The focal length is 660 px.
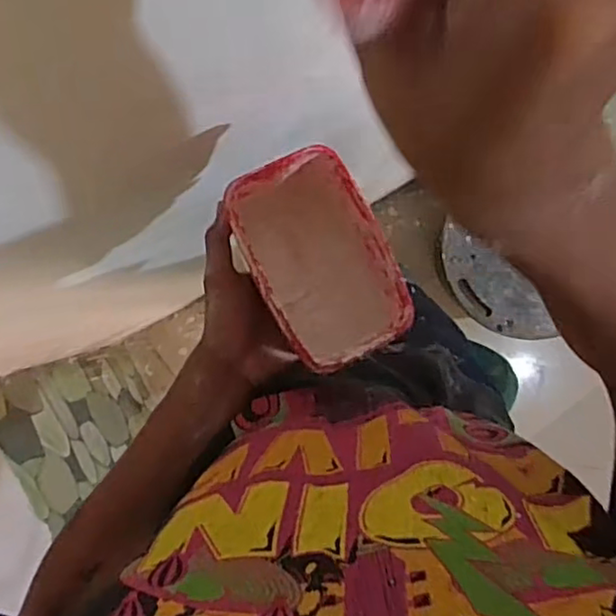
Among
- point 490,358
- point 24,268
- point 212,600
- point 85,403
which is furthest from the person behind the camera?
point 85,403

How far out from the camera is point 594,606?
254mm

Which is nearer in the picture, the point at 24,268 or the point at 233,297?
the point at 233,297

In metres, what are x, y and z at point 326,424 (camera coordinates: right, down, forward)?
(0.013, 0.080, 0.448)

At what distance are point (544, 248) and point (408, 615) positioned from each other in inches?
5.99

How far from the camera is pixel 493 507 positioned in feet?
1.027

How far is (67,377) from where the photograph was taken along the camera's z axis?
60.66 inches

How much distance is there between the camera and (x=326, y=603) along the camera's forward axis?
0.269 metres

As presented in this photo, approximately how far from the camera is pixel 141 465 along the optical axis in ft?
1.670

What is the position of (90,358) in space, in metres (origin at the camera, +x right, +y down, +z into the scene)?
(-0.569, 0.133, 1.720)

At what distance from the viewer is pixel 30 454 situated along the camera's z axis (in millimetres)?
1202

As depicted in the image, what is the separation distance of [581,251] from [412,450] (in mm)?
170

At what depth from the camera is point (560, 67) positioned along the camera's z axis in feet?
0.449

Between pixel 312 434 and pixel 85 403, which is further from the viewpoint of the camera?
pixel 85 403

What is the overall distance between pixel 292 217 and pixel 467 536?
0.319 meters

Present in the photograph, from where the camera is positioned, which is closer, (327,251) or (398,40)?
(398,40)

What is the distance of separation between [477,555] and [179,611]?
0.129 m

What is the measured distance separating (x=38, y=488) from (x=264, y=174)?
91.1 centimetres

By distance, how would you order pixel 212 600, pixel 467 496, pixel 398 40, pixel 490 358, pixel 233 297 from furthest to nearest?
pixel 490 358 > pixel 233 297 > pixel 467 496 > pixel 212 600 > pixel 398 40

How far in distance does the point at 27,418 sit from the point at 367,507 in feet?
3.523

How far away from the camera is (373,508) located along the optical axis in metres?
0.329

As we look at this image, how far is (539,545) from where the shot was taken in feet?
0.947

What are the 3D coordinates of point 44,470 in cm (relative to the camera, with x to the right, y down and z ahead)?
(-48.9, 30.2, 121.9)
